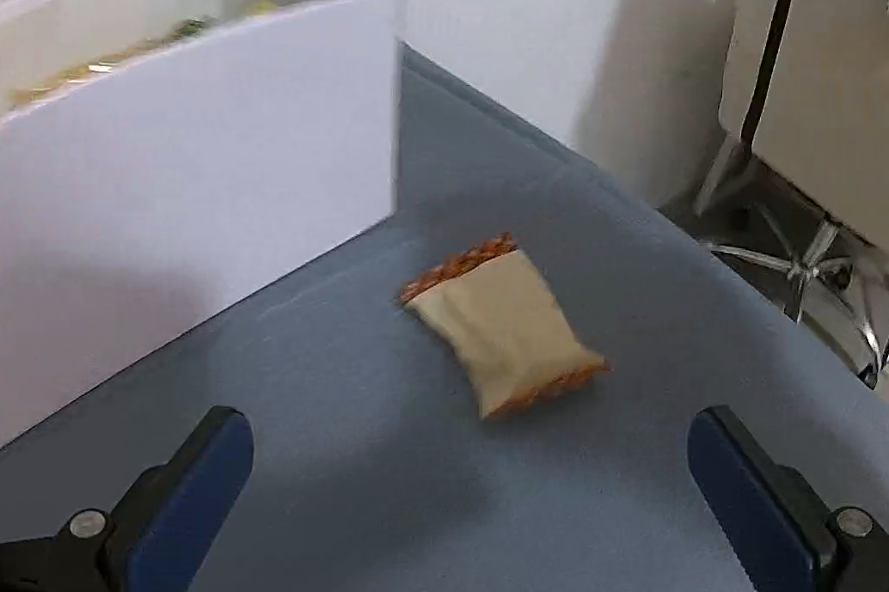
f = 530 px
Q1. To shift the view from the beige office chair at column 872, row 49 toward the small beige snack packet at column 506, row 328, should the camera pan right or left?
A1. left

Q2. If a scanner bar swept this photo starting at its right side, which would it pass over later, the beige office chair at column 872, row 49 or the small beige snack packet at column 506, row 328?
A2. the small beige snack packet

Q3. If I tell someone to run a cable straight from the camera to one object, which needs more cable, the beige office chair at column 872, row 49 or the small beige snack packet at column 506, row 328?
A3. the beige office chair

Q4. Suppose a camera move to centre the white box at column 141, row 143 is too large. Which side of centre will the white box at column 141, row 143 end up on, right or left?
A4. right

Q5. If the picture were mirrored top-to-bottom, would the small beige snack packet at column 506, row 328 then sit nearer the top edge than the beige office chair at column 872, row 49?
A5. yes

